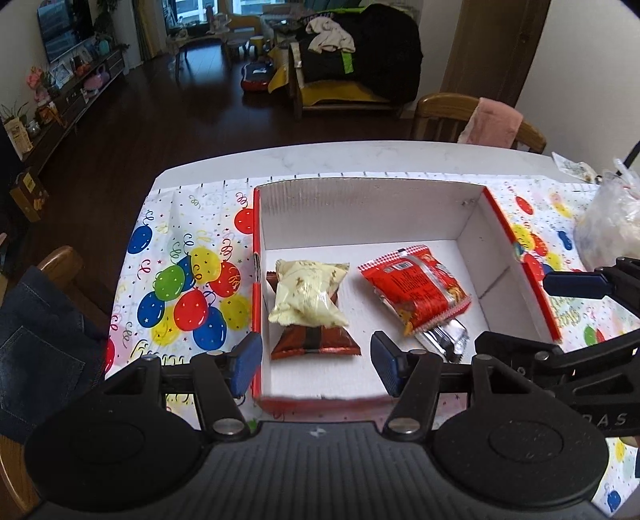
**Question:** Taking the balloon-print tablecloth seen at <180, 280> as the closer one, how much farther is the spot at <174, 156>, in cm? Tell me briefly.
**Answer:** It's 132.3 centimeters farther away.

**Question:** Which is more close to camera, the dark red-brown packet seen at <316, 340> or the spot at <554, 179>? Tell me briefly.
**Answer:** Should be the dark red-brown packet seen at <316, 340>.

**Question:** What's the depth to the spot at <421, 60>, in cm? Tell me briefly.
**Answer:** Around 156.4 centimeters.

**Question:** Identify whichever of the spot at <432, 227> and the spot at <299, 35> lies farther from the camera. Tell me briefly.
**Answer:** That would be the spot at <299, 35>.

